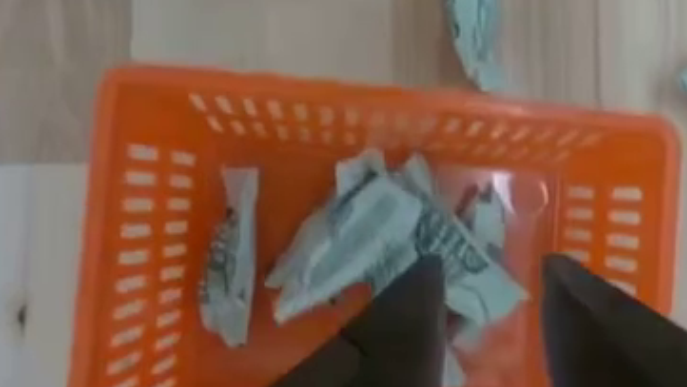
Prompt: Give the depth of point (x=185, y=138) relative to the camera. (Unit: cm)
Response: Roughly 19.7 centimetres from the viewpoint.

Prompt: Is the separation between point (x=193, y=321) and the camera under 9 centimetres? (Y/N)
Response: N

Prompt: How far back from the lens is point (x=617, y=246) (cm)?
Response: That's 17.8 centimetres.

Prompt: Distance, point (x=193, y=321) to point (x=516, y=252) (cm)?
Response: Around 11.1 centimetres, point to point.

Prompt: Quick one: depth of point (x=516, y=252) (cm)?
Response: I'd say 21.3 centimetres.

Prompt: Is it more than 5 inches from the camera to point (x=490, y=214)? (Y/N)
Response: Y

